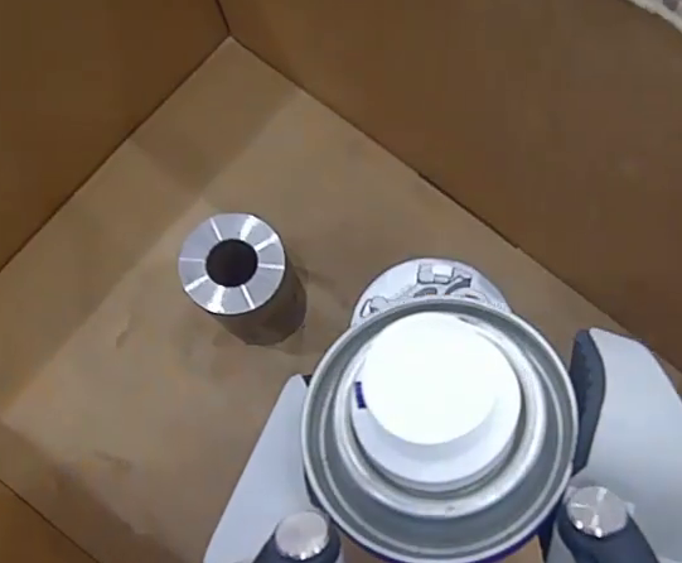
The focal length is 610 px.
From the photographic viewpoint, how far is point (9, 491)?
0.863 ft

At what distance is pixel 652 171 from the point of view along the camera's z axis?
171 mm

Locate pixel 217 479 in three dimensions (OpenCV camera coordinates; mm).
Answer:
(-50, 81, 253)

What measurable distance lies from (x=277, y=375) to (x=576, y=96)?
0.162 m

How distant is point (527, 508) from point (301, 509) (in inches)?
1.38

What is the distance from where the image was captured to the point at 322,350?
265 millimetres

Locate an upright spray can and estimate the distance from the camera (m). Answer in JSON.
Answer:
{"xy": [438, 400], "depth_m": 0.088}

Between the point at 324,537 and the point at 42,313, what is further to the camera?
the point at 42,313

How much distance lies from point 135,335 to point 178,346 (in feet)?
0.062

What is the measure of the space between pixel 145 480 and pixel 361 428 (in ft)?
0.630

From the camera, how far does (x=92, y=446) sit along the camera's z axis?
264mm

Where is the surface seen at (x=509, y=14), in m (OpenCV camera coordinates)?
(0.046, -0.074, 0.169)

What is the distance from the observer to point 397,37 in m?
0.218

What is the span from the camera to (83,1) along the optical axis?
0.814 ft

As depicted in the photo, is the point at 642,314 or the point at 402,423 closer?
the point at 402,423

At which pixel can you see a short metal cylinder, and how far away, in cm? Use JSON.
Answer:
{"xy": [232, 274], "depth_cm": 23.7}

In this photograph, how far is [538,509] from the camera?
0.282ft

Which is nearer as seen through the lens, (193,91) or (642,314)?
(642,314)

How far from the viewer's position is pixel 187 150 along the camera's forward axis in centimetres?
30.2
